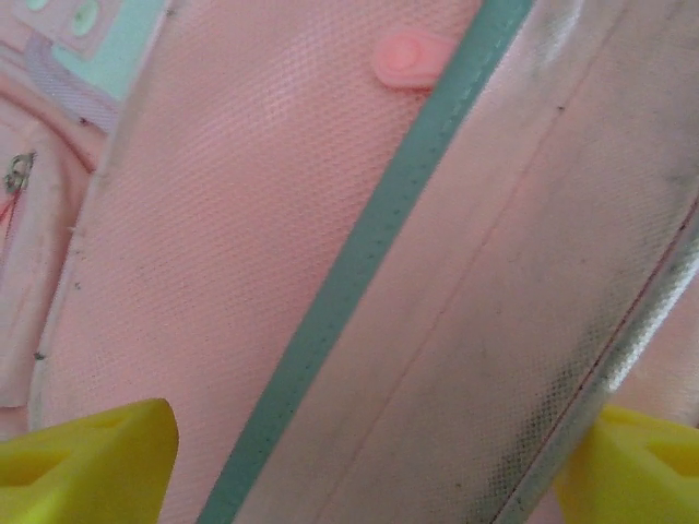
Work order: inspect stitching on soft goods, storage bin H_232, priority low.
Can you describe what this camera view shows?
It is a close-up of a pink fabric bag with a grey-green strip running diagonally across it. Part of a zip shows at the left, and the fabric has dark, dirty-looking marks along an edge at the lower right. Two yellow gripper fingers reach in from the bottom corners.
Does the spot at pixel column 453, row 359 appear closer to the camera than the spot at pixel column 42, row 42 in this picture? Yes or no?
yes
What is the depth value of the spot at pixel column 445, row 44? Use a full sentence.
The distance between the lens and the spot at pixel column 445, row 44 is 10.1 centimeters.
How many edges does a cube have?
A cube has twelve edges.
At what distance from the camera does the backpack @ column 251, row 218 appear? Use a full sentence.
In this image, the depth of the backpack @ column 251, row 218 is roughly 12.0 centimeters.
I want to know how far the spot at pixel column 169, row 286 is from the camera. Use a full sentence.
From where the picture was taken, the spot at pixel column 169, row 286 is about 12.8 centimeters away.
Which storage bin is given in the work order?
Bin H_232.
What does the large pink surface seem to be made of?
It seems to be made of woven fabric.
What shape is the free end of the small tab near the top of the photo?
The free end of the tab is rounded.
